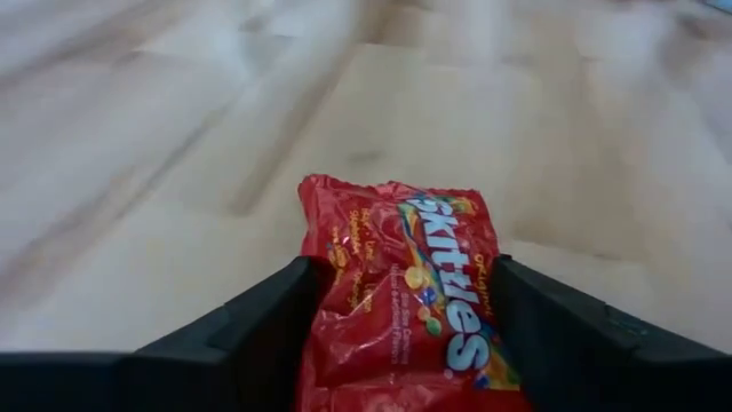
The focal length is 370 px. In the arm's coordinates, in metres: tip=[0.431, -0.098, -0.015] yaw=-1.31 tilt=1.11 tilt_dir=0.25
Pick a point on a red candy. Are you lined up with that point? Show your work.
Red candy: pixel (405, 354)
Where the gripper would land if it went straight down: (403, 274)
Gap right in the image: about -0.002 m
Gap up in the image: about -0.026 m
Image right, in the arm's axes = (cos(yaw), sin(yaw)) = (cos(-1.31), sin(-1.31)) = (0.258, -0.966)
Image up, in the arm's axes = (-sin(yaw), cos(yaw)) = (0.966, 0.258)
Move = gap right * image right + gap up * image up = -0.002 * (0.258, -0.966) + (-0.026) * (0.966, 0.258) = (-0.026, -0.005) m
Goal = tip + move = (0.431, -0.098) + (-0.026, -0.005) = (0.405, -0.103) m
Length of the move = sqrt((-0.026)^2 + (-0.005)^2) = 0.026 m
Lined up (within 0.02 m)? 0.026 >= 0.02, so no
